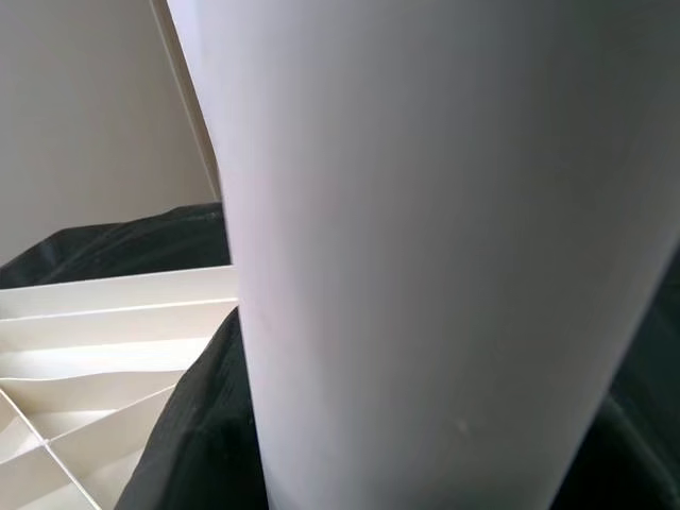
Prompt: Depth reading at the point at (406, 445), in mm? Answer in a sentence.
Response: The depth of the point at (406, 445) is 56 mm.

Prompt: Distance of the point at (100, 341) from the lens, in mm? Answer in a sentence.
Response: The range from the camera to the point at (100, 341) is 331 mm.

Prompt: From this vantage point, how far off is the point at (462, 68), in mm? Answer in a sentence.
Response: Seen from the camera, the point at (462, 68) lies at a depth of 39 mm.

